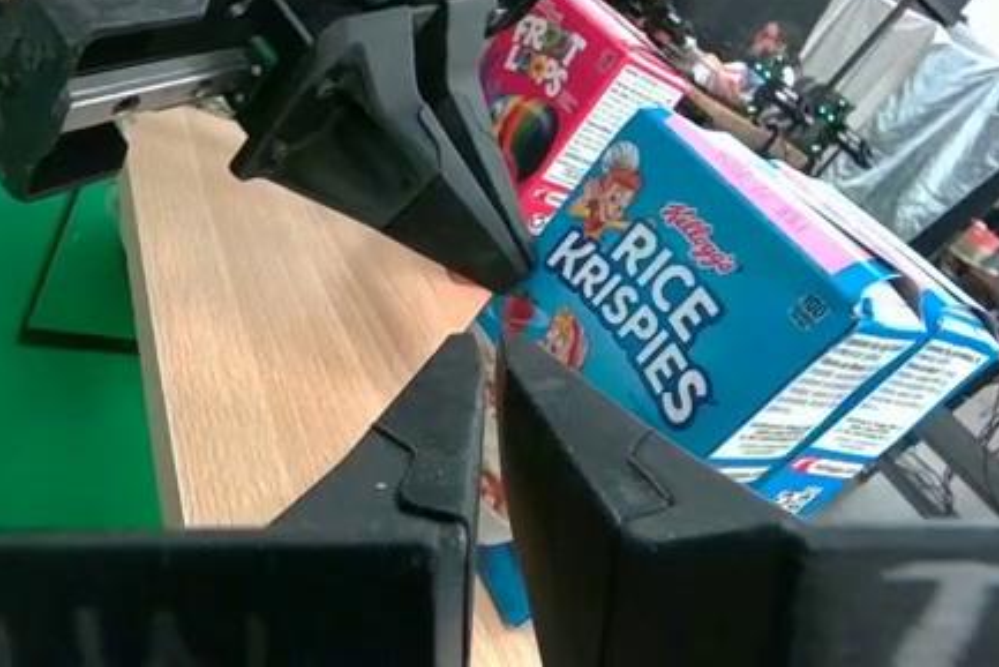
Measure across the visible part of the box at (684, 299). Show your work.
Actual size: about 8.1 cm
Endpoints: (561, 206), (831, 411)
Apparent size = sqrt((831 - 561)^2 + (411 - 206)^2) = 339 px
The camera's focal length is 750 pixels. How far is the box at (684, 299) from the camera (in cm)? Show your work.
Distance = focal length * actual size / apparent size = 750 * 8.1 / 339 = 17.9 cm
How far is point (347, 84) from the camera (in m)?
0.183
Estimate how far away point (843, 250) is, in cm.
15.1
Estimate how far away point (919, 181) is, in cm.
358.2
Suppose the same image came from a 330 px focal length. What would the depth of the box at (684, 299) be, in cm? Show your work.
Distance = focal length * actual size / apparent size = 330 * 8.1 / 339 = 7.9 cm
